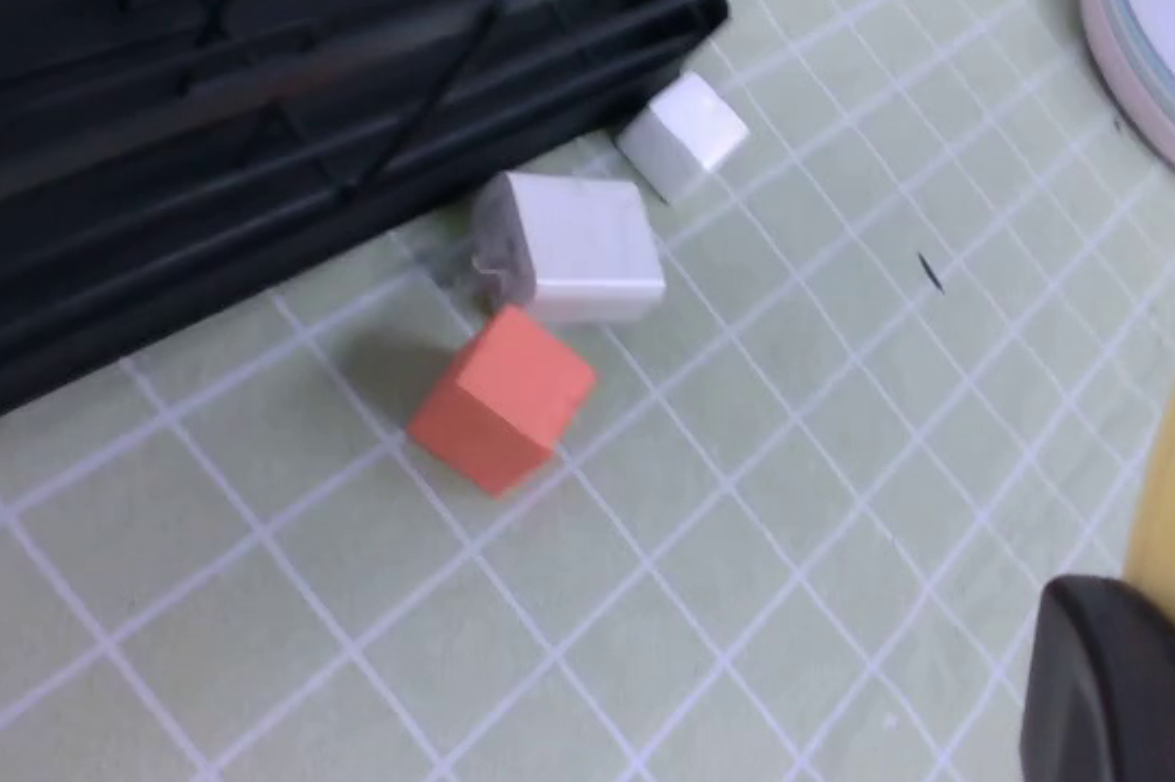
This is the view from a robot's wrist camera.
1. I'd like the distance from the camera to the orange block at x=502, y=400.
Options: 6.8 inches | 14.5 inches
14.5 inches
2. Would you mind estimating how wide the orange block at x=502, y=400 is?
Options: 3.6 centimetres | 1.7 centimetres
3.6 centimetres
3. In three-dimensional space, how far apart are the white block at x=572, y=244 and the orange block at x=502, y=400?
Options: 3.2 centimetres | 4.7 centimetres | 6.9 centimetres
6.9 centimetres
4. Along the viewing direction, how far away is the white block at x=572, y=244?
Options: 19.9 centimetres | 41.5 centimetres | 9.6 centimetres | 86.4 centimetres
41.5 centimetres
